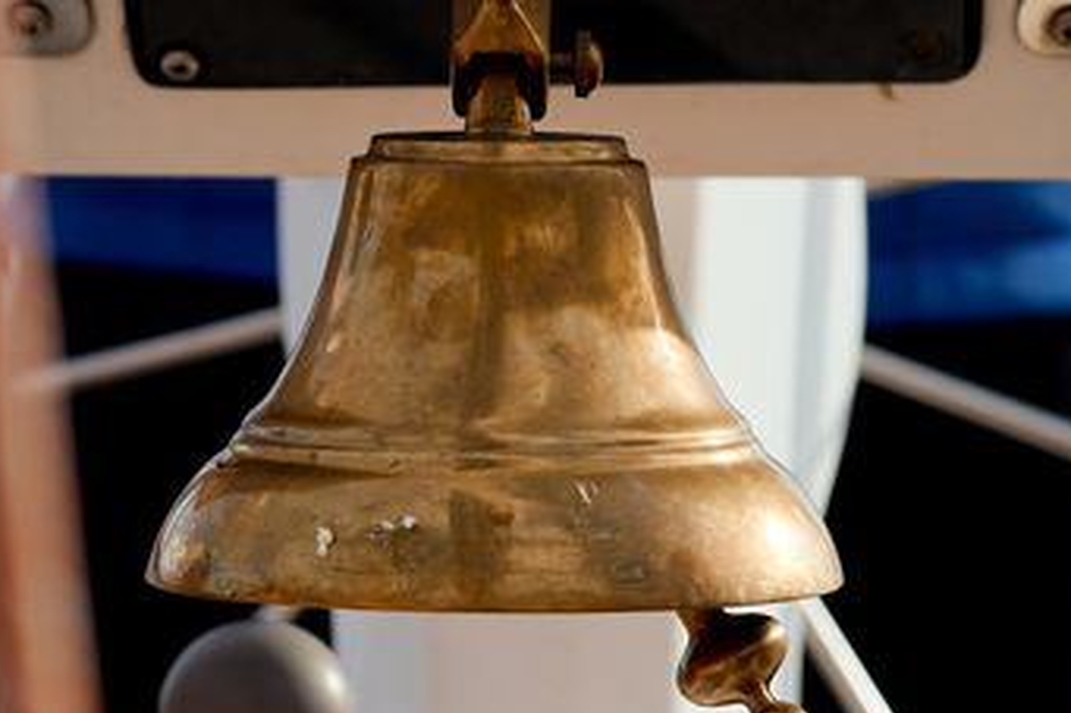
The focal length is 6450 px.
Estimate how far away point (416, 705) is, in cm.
248.1
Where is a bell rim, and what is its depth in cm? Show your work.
Pixel: (488, 576)
Edge pixels: (161, 538), (840, 563)
Span in pixels = sqrt((840 - 161)^2 + (563 - 538)^2) = 679 px
True span ≈ 17.3 cm
Depth = focal length * true span / span in pixels = 6450 * 17.3 / 679 = 164.3 cm
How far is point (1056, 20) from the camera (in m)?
2.025
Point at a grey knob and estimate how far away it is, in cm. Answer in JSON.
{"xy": [255, 711], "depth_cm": 217.1}
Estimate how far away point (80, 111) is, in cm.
204.9
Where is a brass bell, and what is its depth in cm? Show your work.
Pixel: (494, 413)
Edge pixels: (255, 413), (745, 425)
Span in pixels = sqrt((745 - 255)^2 + (425 - 413)^2) = 490 px
True span ≈ 12.7 cm
Depth = focal length * true span / span in pixels = 6450 * 12.7 / 490 = 167.2 cm
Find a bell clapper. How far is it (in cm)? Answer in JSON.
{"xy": [739, 673], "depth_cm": 171.7}
